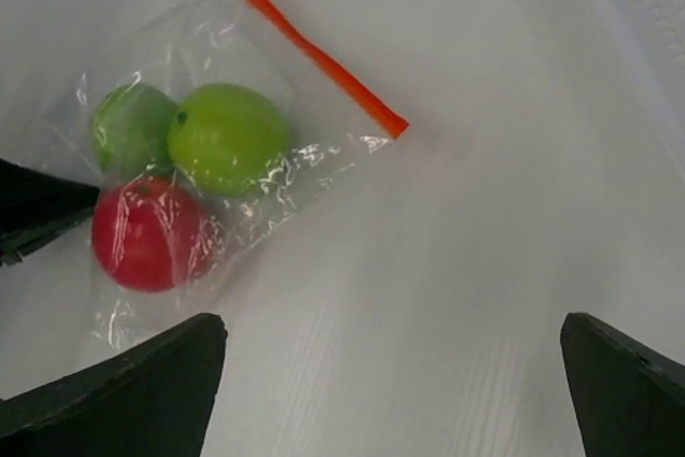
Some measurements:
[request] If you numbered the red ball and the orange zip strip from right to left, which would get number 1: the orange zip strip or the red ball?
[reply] the orange zip strip
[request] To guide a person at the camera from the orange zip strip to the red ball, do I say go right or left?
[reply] left
